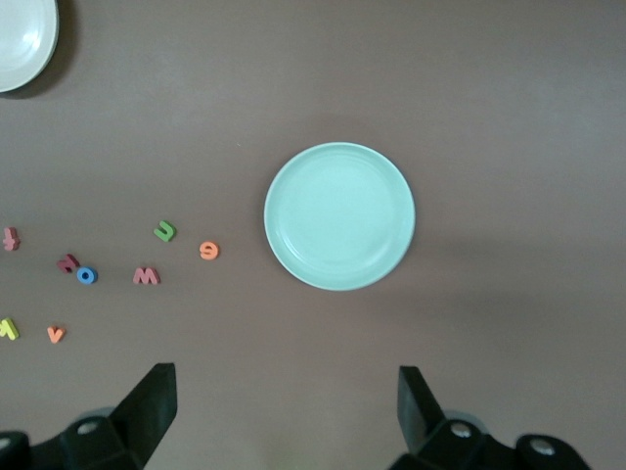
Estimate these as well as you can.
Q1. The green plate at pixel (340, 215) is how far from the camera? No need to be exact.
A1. 52 cm or so.

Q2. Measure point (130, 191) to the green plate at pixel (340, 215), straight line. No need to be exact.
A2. roughly 30 cm

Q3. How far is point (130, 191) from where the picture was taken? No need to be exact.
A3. Point (130, 191) sits about 53 cm away.

